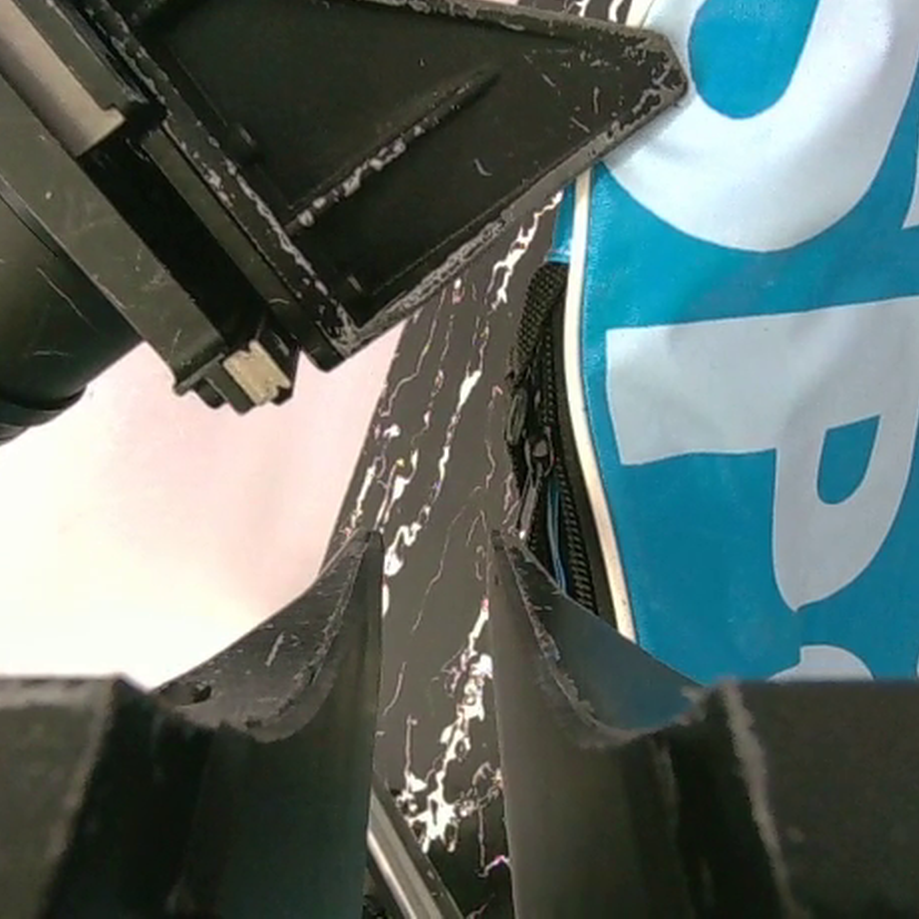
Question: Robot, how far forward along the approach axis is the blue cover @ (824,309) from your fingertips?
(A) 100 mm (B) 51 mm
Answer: B

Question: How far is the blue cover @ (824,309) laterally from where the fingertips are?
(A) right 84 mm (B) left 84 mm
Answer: A

